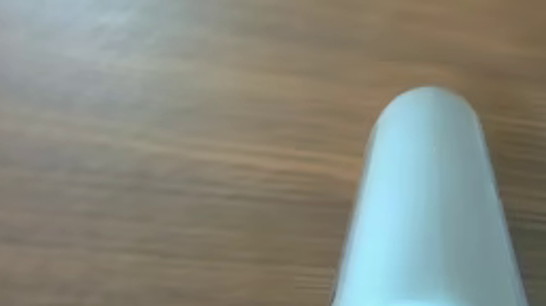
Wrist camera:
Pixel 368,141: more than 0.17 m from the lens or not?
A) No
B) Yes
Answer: B
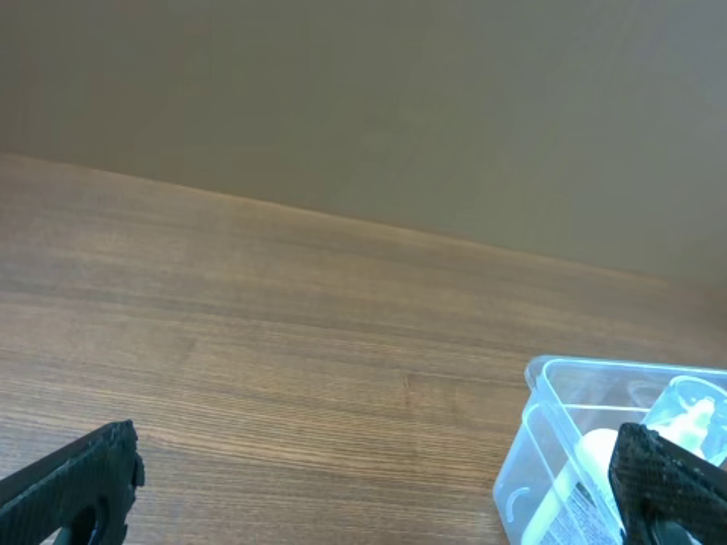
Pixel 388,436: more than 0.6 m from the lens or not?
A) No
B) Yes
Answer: A
